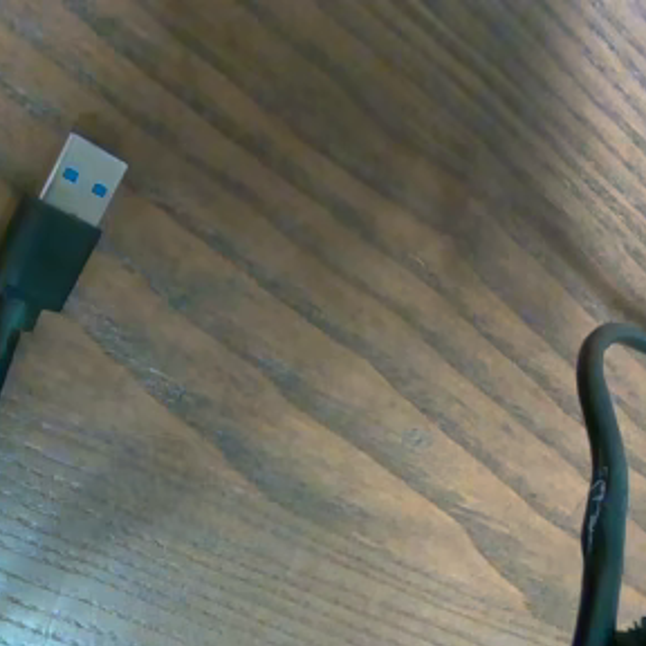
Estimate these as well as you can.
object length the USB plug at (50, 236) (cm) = 3
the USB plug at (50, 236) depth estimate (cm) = 13
